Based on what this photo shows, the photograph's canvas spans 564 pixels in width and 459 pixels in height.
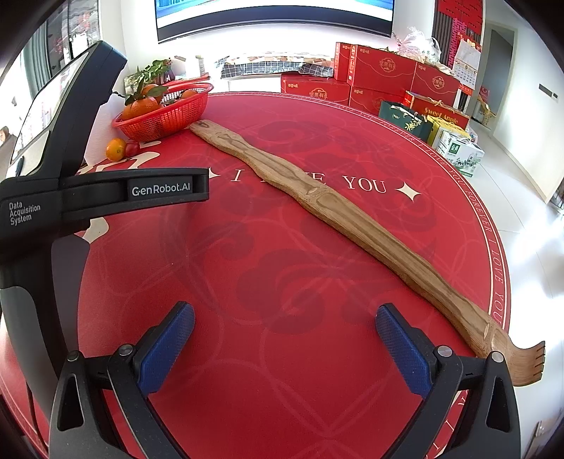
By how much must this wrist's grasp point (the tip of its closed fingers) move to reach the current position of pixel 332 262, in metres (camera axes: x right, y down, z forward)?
(0.029, -0.023, 0.001)

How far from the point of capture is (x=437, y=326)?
0.333 ft

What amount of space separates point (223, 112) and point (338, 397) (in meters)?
0.371

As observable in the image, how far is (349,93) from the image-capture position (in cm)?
105.0

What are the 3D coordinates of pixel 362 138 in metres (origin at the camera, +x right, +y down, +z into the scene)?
(0.098, -0.129, 0.238)

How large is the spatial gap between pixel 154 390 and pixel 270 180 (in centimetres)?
15.9

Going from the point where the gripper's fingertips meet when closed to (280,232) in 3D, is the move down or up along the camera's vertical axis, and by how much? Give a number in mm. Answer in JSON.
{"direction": "up", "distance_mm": 42}

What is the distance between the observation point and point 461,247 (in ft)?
0.449

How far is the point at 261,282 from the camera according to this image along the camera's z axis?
0.123 metres

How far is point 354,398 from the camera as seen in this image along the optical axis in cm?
8.3

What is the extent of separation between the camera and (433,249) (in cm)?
13.6

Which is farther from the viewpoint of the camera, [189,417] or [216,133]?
[216,133]

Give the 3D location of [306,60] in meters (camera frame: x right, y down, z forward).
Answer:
(0.151, -1.203, 1.072)

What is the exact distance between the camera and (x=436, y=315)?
0.106m

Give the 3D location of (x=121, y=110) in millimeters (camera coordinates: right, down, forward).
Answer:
(-264, -212, 230)

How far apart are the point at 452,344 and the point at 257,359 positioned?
118 mm

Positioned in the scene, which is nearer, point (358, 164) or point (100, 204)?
point (100, 204)

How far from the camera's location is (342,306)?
0.114 meters

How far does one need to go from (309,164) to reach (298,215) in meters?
0.069

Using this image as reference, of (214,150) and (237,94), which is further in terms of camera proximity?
(237,94)

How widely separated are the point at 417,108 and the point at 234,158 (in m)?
1.334

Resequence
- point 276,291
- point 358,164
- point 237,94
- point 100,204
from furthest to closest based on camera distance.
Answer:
point 237,94
point 358,164
point 276,291
point 100,204

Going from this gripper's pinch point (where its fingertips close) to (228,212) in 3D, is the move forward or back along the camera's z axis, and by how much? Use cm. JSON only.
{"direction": "forward", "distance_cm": 2.8}

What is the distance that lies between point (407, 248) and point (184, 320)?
0.141 meters

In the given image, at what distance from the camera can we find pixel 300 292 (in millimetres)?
119

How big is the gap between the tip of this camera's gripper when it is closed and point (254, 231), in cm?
5.1

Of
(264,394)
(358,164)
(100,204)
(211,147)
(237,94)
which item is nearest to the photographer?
(100,204)
